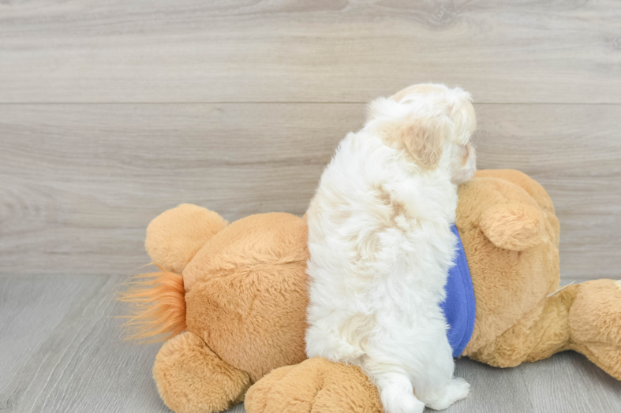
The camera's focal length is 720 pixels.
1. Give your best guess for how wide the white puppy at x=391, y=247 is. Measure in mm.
about 118 millimeters
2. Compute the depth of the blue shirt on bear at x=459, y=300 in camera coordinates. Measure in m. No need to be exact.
about 0.61 meters
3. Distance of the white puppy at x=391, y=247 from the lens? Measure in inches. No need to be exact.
about 22 inches
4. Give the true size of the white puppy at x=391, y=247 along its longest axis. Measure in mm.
about 262 millimeters
